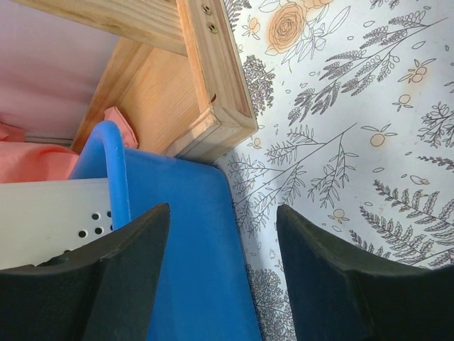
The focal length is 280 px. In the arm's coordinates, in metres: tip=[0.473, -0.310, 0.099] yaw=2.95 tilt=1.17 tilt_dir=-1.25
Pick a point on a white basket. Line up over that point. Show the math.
White basket: at (50, 218)
Going straight down, the gripper lands at: (315, 202)
Error right in the image ≈ -0.090 m
Error up in the image ≈ -0.008 m
Image right, in the arm's axes = (cos(yaw), sin(yaw)) = (cos(2.95), sin(2.95)) = (-0.982, 0.190)
Image up, in the arm's axes = (-sin(yaw), cos(yaw)) = (-0.190, -0.982)
Move = error right × image right + error up × image up = -0.090 × (-0.982, 0.190) + (-0.008) × (-0.190, -0.982) = (0.090, -0.009) m
Goal = tip + move = (0.473, -0.310) + (0.090, -0.009) = (0.563, -0.319) m
Length of the move = √(0.090² + (-0.009)²) = 0.090 m
Lined up to begin with (within 0.02 m)? 0.090 ≥ 0.02, so no
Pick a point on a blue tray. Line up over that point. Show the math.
Blue tray: at (203, 300)
Going straight down, the gripper lands at: (315, 202)
Error right in the image ≈ -0.056 m
Error up in the image ≈ -0.073 m
Image right, in the arm's axes = (cos(yaw), sin(yaw)) = (cos(2.95), sin(2.95)) = (-0.982, 0.190)
Image up, in the arm's axes = (-sin(yaw), cos(yaw)) = (-0.190, -0.982)
Move = error right × image right + error up × image up = -0.056 × (-0.982, 0.190) + (-0.073) × (-0.190, -0.982) = (0.069, 0.061) m
Goal = tip + move = (0.473, -0.310) + (0.069, 0.061) = (0.542, -0.249) m
Length of the move = √(0.069² + 0.061²) = 0.092 m
Lined up to begin with (within 0.02 m)? 0.092 ≥ 0.02, so no
